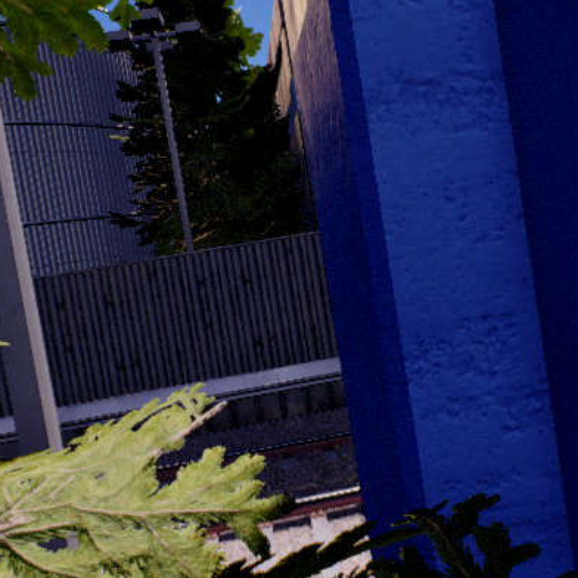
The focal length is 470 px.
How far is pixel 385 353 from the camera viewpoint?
1.52m

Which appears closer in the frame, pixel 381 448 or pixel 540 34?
pixel 540 34

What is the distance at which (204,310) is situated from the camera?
870cm

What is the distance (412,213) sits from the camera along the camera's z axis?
56.7 inches

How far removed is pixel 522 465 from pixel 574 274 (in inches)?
25.6

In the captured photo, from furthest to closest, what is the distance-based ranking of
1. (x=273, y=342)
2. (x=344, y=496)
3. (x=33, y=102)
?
1. (x=33, y=102)
2. (x=273, y=342)
3. (x=344, y=496)

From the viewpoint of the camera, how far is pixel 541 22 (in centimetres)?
121

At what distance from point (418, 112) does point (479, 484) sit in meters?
1.18

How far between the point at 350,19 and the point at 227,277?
24.5 feet

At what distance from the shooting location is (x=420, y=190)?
144 centimetres

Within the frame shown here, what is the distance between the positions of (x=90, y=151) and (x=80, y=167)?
690 millimetres

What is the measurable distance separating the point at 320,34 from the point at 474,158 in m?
0.68

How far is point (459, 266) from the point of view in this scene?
1.47 m

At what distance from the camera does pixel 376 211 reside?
144 centimetres

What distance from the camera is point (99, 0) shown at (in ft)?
6.50

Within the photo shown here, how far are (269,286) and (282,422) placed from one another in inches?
145

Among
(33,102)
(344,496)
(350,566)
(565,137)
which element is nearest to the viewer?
(565,137)

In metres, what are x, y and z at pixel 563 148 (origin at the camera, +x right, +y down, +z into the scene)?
(0.73, -0.38, 1.23)

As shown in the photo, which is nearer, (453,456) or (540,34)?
(540,34)

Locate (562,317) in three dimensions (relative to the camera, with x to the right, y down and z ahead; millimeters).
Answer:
(799, 80, 1389)

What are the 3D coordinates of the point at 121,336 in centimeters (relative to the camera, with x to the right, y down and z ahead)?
(-304, 85, 866)

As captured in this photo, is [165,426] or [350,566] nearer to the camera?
[165,426]

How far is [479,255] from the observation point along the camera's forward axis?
57.9 inches
